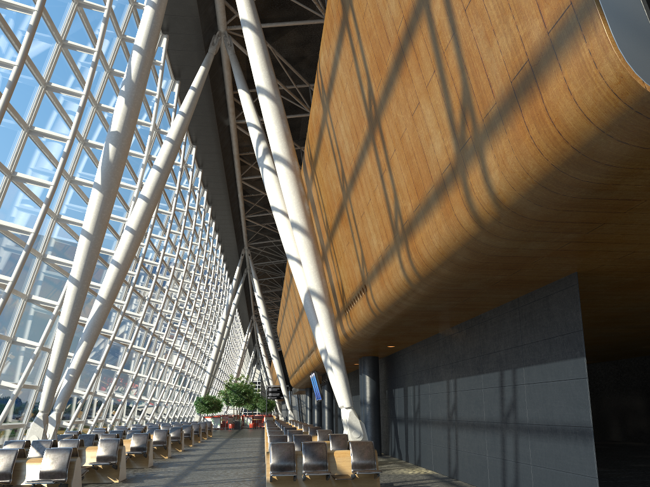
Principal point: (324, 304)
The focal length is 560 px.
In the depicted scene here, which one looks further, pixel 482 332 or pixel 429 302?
pixel 482 332

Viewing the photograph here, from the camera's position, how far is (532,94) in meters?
4.07

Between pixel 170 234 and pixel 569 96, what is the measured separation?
25.6 m

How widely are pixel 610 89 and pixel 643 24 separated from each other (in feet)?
1.25

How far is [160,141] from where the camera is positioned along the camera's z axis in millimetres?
21984

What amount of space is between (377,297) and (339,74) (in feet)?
12.4

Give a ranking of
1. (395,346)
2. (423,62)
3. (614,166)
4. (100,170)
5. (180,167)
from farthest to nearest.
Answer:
(180,167) > (395,346) > (100,170) > (423,62) > (614,166)

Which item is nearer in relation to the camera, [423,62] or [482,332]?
[423,62]

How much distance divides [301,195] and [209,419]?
34.4 meters

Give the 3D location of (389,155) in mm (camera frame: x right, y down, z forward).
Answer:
(861, -1996, 7480)

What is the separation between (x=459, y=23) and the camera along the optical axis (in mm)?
4838

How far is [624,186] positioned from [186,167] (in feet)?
82.0

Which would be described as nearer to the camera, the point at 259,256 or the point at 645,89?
the point at 645,89

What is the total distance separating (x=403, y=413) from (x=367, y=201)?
315 inches

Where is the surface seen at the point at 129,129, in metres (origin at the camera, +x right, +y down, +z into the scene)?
(-4.62, -4.15, 13.25)

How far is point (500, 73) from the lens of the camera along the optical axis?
14.5 ft

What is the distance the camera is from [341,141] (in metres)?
9.77

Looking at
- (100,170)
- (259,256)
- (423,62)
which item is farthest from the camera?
(259,256)

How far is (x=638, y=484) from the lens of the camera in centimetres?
1009

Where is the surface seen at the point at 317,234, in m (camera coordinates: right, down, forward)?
(-0.19, -1.81, 14.50)

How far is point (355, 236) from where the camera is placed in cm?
1050

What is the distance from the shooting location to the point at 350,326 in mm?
13233

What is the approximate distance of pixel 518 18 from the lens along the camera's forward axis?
13.1 feet
